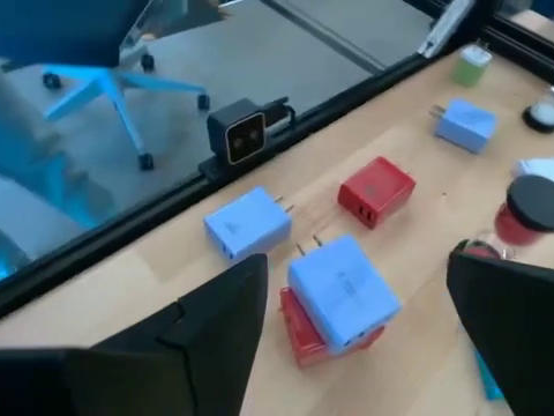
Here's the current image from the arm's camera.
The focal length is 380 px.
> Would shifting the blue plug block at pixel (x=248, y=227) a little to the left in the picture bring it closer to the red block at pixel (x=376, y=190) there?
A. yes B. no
B
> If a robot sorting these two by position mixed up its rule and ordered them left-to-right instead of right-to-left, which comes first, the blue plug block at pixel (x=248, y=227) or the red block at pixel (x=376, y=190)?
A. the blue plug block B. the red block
A
